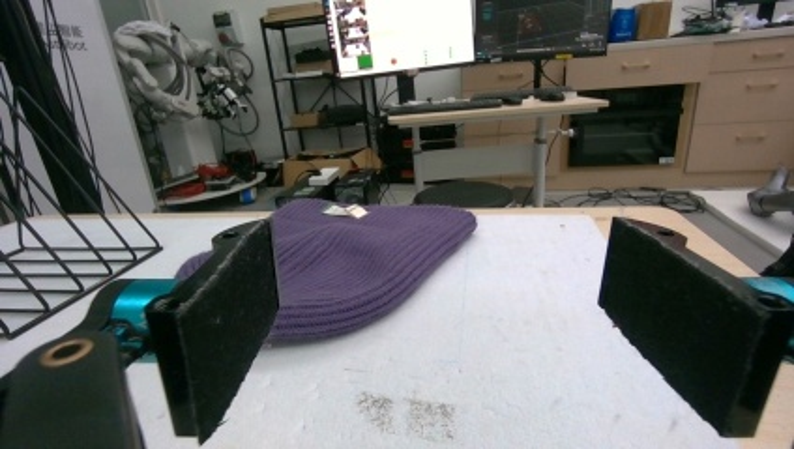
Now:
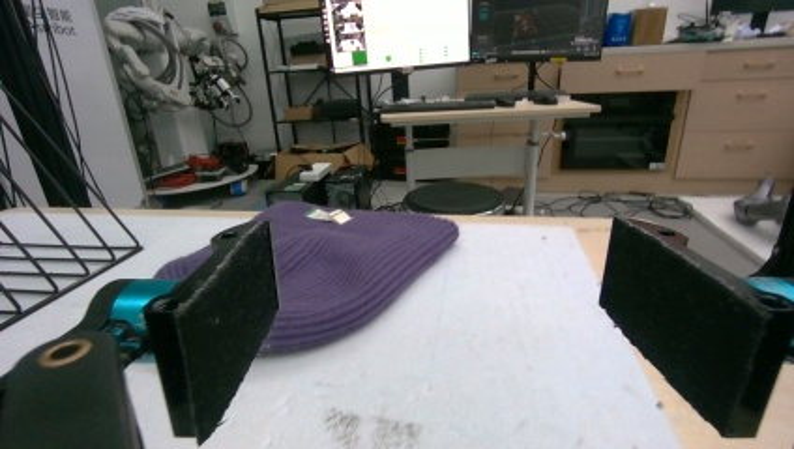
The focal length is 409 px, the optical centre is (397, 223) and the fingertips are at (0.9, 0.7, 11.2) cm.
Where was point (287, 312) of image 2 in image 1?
[313, 300]
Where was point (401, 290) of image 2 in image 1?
[424, 278]
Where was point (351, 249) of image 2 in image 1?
[370, 241]
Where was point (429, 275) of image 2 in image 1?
[451, 264]
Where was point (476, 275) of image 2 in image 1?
[497, 263]
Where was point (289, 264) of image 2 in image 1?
[310, 257]
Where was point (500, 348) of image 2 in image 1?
[528, 331]
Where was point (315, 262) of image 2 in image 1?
[336, 254]
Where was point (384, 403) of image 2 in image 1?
[415, 385]
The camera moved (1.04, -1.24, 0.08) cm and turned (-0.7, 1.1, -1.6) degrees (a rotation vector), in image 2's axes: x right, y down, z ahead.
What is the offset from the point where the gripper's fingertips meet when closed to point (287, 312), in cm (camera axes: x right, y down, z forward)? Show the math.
Same point in image 1: (313, 300)
Lens distortion: small
With the camera's turn undone = (313, 300) rotated by (0.7, -1.1, 1.6) degrees = (303, 293)
Shift in y = 293 - 312 = -19 px
Pixels from centre = 293 - 223 = 70 px
Depth = (focal length · move down - pixels from centre · move ahead) / shift = (409 · (-1.24) - 70 · 0.08) / (-19) = (-507.16 - 5.6) / (-19) = -512.76 / (-19) = 27.0 cm
Right of the camera = (x - centre x) · depth / focal length = (287 - 397) · 27.0 / 409 = -7.3 cm
Down from the camera = (y - centre y) · depth / focal length = (312 - 223) · 27.0 / 409 = 5.9 cm
From the fingertips = (right, down, depth) - fingertips = (-7.3, 5.9, 27.0) - (0.9, 0.7, 11.2) = (-8.2, 5.2, 15.8) cm
Would the fingertips close on that exact spot? no
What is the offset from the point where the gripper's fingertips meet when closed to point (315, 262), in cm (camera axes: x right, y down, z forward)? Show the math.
Same point in image 1: (336, 254)
Lens distortion: small
With the camera's turn undone = (336, 254) rotated by (0.7, -1.1, 1.6) degrees = (327, 247)
Shift in y = 247 - 262 = -15 px
Pixels from centre = 247 - 223 = 24 px
Depth = (focal length · move down - pixels from centre · move ahead) / shift = (409 · (-1.24) - 24 · 0.08) / (-15) = (-507.16 - 1.92) / (-15) = -509.08 / (-15) = 33.9 cm
Right of the camera = (x - centre x) · depth / focal length = (315 - 397) · 33.9 / 409 = -6.8 cm
Down from the camera = (y - centre y) · depth / focal length = (262 - 223) · 33.9 / 409 = 3.2 cm
From the fingertips = (right, down, depth) - fingertips = (-6.8, 3.2, 33.9) - (0.9, 0.7, 11.2) = (-7.7, 2.5, 22.7) cm
Would the fingertips close on that exact spot? no
